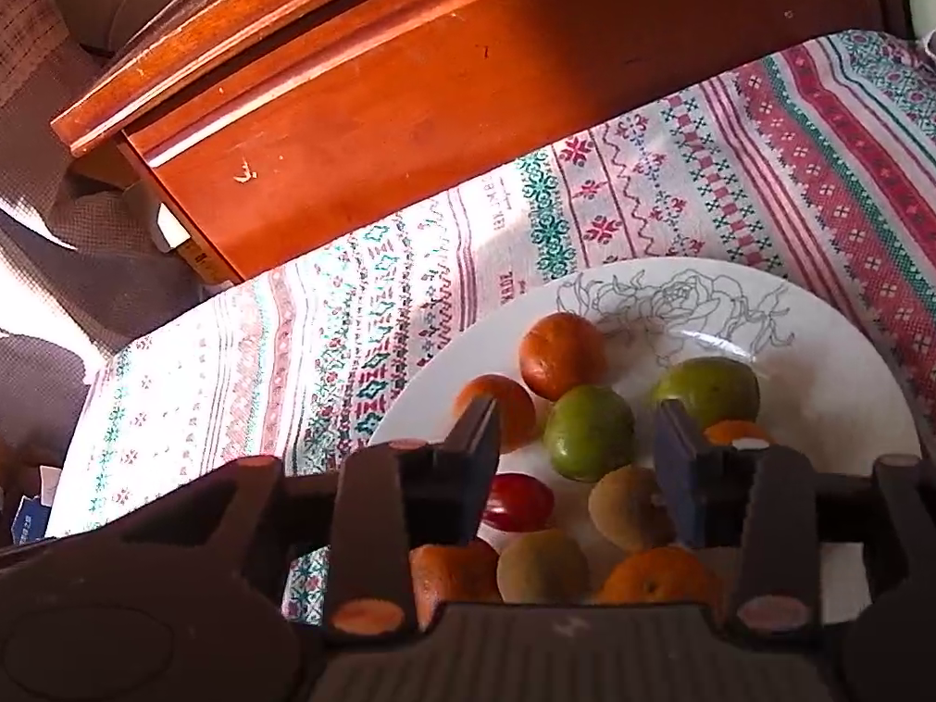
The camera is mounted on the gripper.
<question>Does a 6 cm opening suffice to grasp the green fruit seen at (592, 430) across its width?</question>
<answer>yes</answer>
